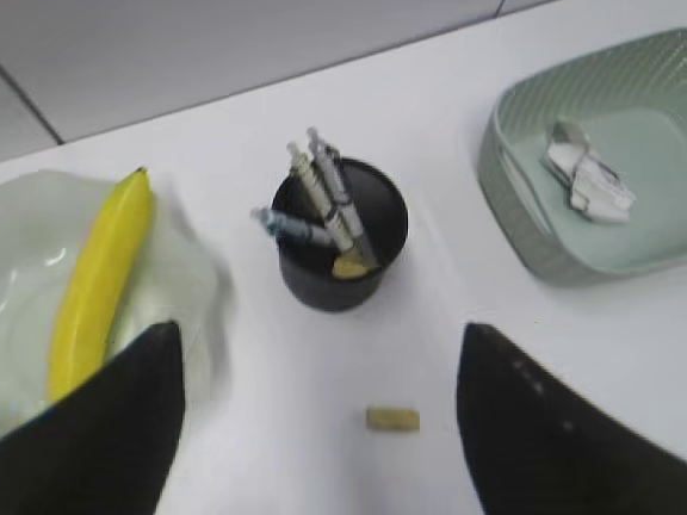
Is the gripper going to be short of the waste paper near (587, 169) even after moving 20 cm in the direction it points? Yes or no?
Yes
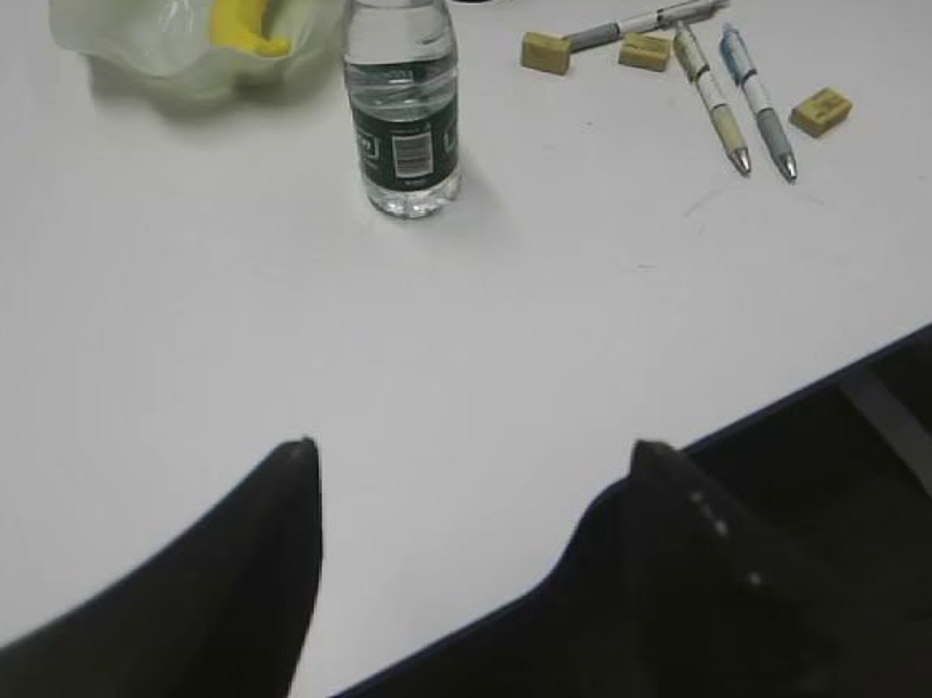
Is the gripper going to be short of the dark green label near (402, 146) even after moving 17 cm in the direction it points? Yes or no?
Yes
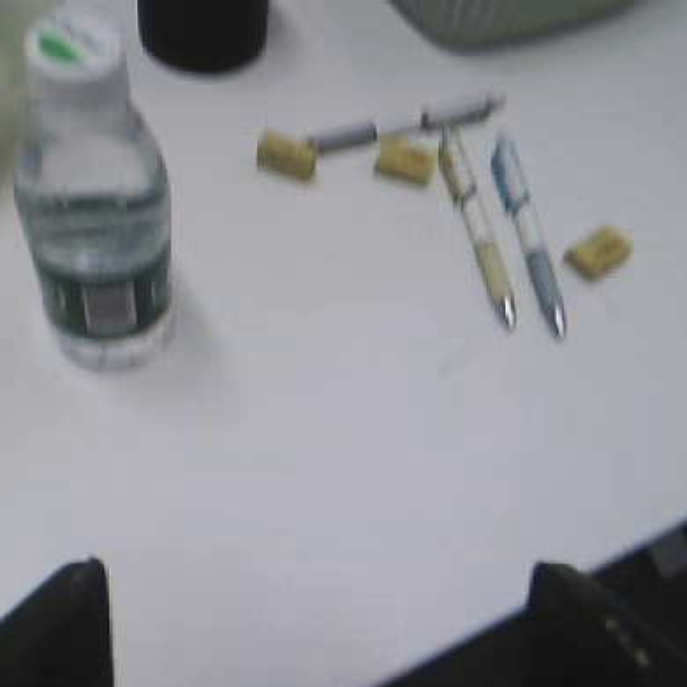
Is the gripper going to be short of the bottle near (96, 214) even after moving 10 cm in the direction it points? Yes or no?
Yes
